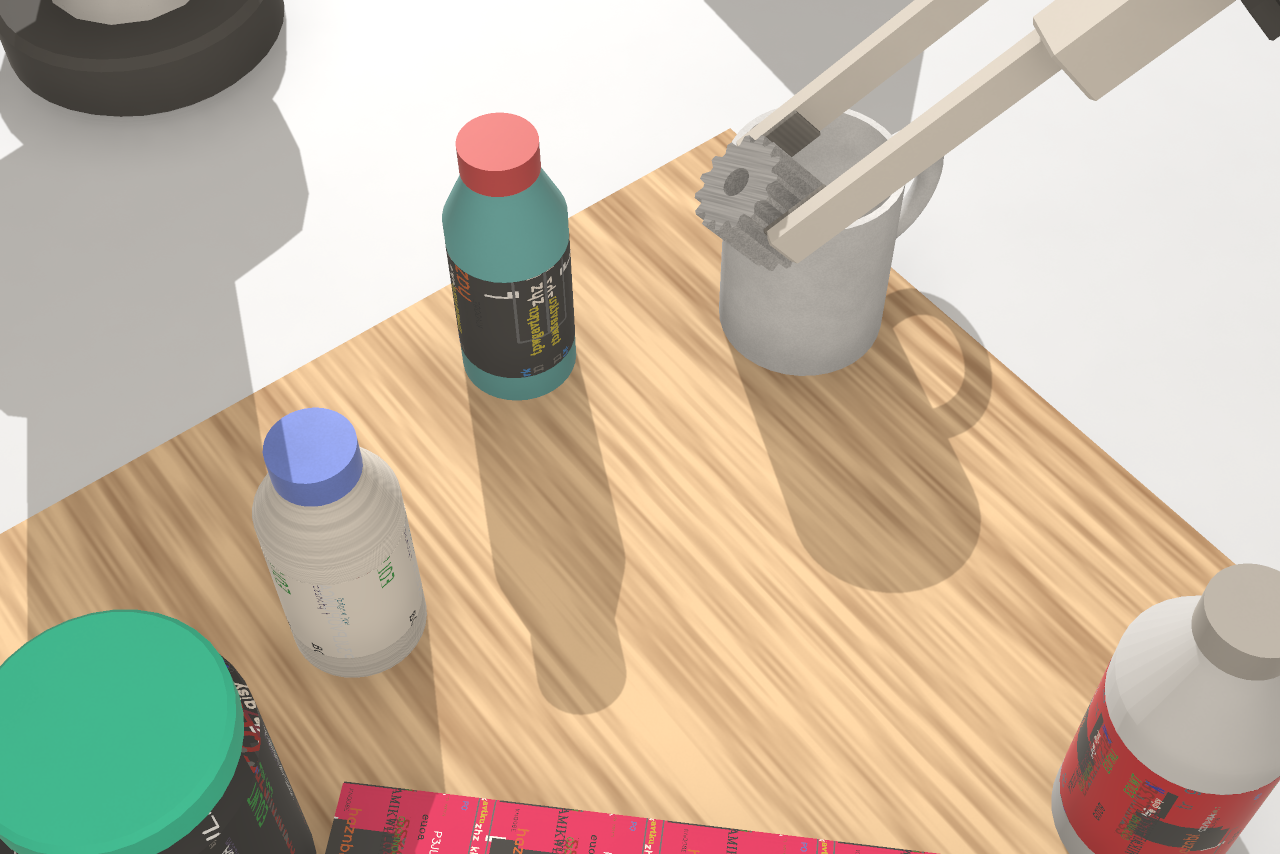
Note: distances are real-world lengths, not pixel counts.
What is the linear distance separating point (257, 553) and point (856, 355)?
0.835 ft

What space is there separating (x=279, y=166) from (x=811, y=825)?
15.42 inches

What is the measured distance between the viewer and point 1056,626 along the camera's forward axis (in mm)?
607

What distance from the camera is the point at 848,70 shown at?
0.424m

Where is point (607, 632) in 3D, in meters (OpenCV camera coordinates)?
(-0.012, 0.076, 0.607)

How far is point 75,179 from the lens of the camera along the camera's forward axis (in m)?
0.749

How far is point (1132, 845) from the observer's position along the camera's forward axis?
20.46 inches

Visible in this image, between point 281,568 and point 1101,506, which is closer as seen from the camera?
point 281,568

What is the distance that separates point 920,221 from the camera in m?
0.730

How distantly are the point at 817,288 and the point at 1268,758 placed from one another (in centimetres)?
24.9

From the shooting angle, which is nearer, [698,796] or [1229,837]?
[1229,837]

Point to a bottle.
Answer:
[509,261]

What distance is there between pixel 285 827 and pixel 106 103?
0.405 metres

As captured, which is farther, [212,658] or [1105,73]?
[212,658]

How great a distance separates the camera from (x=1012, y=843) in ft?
1.828

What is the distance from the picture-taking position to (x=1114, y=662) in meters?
0.491

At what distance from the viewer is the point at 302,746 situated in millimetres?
580

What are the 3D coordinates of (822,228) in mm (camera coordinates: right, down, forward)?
(46, -51, 416)
